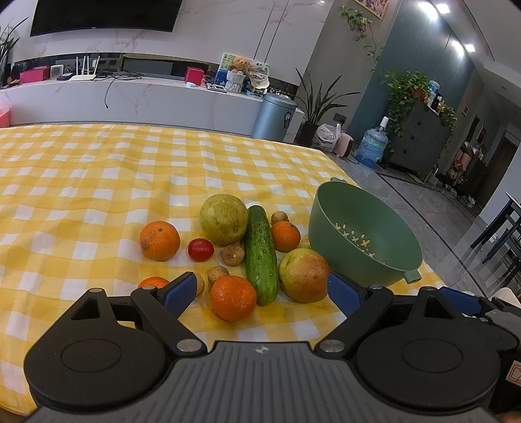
How wide do my fingers need to spread to hold the large green pomelo-like citrus, in cm? Number only.
5.8

Wider than 1.3 cm? I mean the cherry tomato.
Yes.

the cherry tomato vs the yellow-checked tabletop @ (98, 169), which is further away
yellow-checked tabletop

So how far is the large green pomelo-like citrus @ (223, 219) from the cherry tomato @ (201, 249), in cm? Number only.
4.4

Say the depth of the reddish-green mango. In cm, please. Number only.
25.4

Along the viewing direction, how far away is the cucumber, in cm? Number only.
27.8

